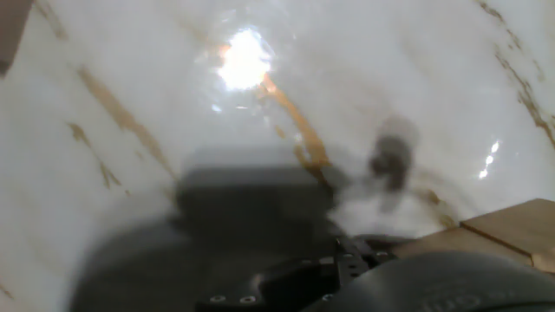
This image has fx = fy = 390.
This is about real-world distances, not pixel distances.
how far away is pixel 516,109 from pixel 59,237
Pixel 516,109 lies at a distance from pixel 59,237 of about 29.0 cm.
How far is pixel 89,253 from pixel 205,91?
The distance of pixel 89,253 from pixel 205,91 is about 11.7 cm.
Looking at this photo, what's the depth of pixel 454,80?
The distance between the camera and pixel 454,80 comes out to 24.5 cm.
Let me know the depth of pixel 516,109.
The camera depth at pixel 516,109 is 25.1 cm.
